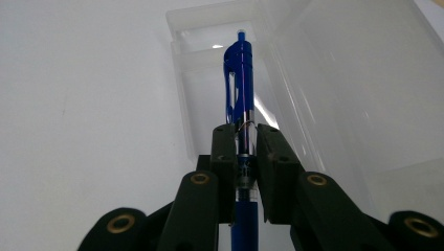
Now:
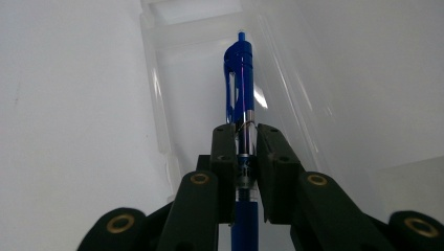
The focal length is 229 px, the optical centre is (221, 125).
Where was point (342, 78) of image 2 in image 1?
[342, 97]
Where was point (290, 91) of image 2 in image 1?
[297, 108]
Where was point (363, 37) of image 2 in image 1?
[360, 62]
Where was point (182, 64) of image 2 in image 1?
[205, 84]
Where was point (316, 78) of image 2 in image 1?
[319, 97]
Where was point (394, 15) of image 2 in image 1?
[386, 43]
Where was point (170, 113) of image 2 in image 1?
[195, 125]
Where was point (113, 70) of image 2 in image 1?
[147, 89]
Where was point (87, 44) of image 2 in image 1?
[125, 67]
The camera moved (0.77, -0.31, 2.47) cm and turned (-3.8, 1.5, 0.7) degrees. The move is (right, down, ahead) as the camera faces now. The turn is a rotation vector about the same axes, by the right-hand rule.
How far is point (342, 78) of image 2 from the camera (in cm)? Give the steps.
Same point in image 1: (342, 97)
Lens distortion: small
Without the rotation = (342, 97) rotated by (3.8, -1.5, -0.7) degrees = (335, 80)
Disparity in x = 335 - 342 = -7 px, too small to triangulate
Depth by eye ~ 14.6 cm
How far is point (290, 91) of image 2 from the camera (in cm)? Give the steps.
Same point in image 1: (297, 108)
Lens distortion: small
Without the rotation = (297, 108) rotated by (3.8, -1.5, -0.7) degrees = (291, 92)
Disparity in x = 291 - 290 = 1 px, too small to triangulate
Depth by eye ~ 14.1 cm
